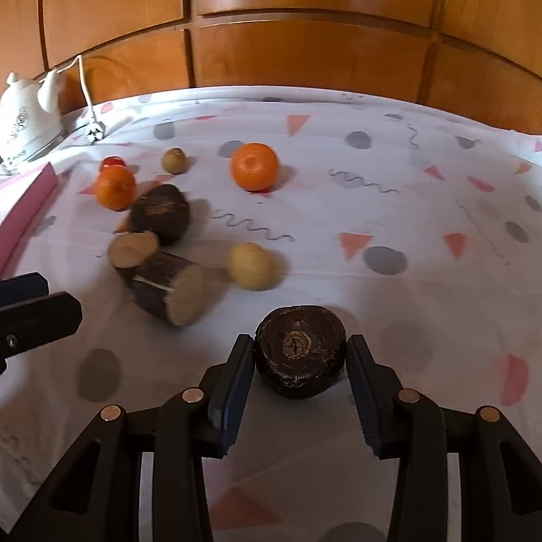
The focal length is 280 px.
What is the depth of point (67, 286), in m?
0.147
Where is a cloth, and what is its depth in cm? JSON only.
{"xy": [444, 235], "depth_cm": 20.3}
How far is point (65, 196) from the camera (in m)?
0.218
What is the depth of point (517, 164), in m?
0.276
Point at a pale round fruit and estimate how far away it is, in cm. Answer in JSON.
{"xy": [251, 268], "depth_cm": 15.0}
